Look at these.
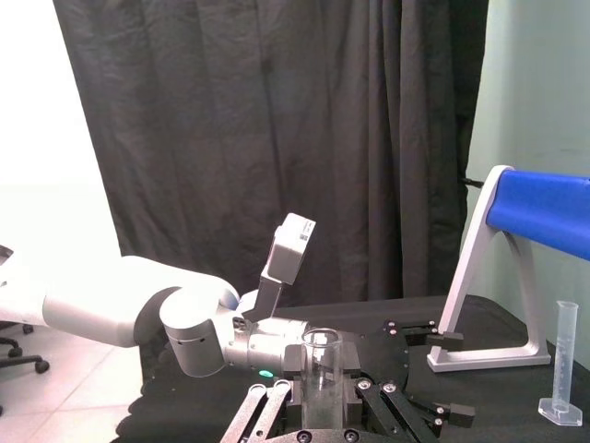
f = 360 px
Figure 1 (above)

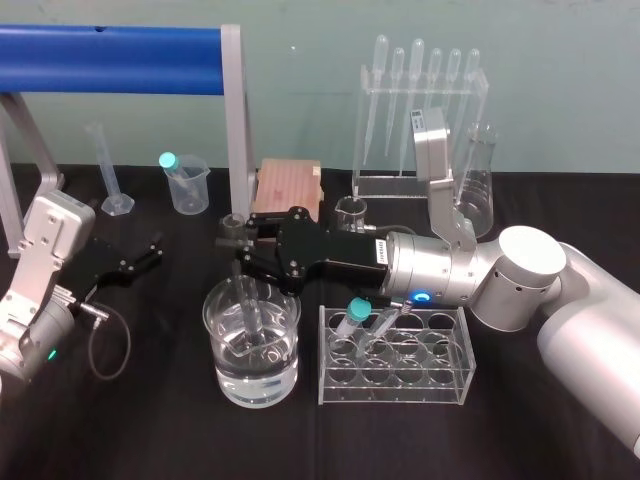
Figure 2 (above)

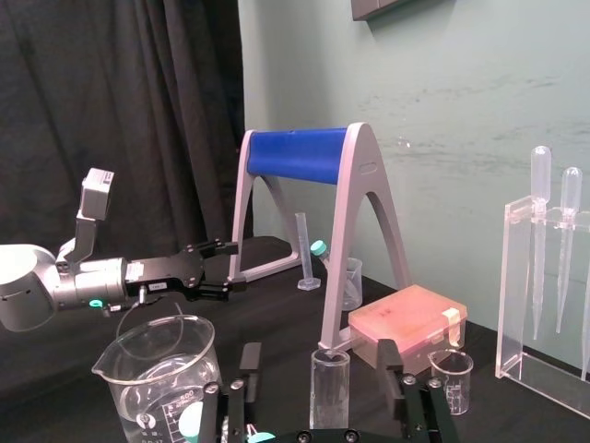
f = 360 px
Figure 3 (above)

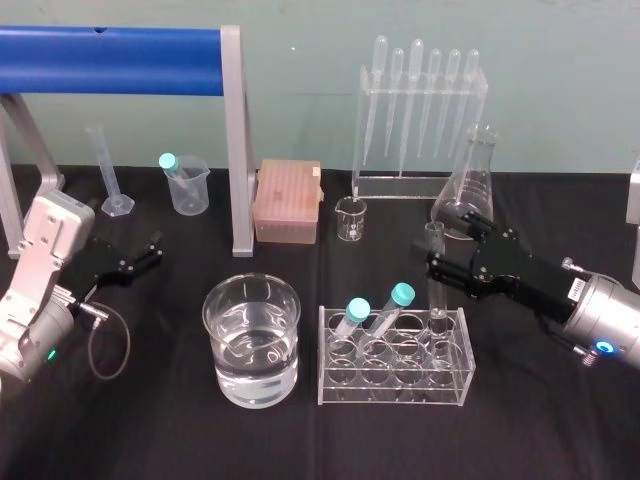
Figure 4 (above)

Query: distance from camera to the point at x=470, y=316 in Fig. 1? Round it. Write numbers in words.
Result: Sixty-four centimetres.
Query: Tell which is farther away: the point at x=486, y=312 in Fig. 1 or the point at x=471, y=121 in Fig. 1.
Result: The point at x=471, y=121 in Fig. 1.
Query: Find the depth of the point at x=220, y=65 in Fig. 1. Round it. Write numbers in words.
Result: One hundred thirteen centimetres.
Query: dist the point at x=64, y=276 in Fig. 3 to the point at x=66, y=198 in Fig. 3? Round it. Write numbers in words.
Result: Eighty-seven centimetres.
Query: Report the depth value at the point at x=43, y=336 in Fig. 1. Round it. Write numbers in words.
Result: Two hundred twelve centimetres.
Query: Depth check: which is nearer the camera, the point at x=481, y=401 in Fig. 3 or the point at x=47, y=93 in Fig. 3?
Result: The point at x=481, y=401 in Fig. 3.
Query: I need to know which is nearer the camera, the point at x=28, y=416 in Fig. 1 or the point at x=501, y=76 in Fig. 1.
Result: The point at x=501, y=76 in Fig. 1.
